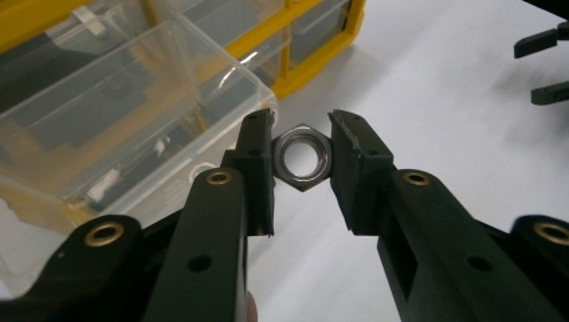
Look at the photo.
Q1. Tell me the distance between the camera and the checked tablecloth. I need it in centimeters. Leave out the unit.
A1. not visible

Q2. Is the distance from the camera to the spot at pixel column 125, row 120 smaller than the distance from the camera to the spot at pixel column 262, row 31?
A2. yes

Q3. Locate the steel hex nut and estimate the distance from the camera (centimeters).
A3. column 302, row 157, 33.6 centimeters

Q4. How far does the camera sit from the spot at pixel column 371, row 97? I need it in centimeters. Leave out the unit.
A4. 37.8

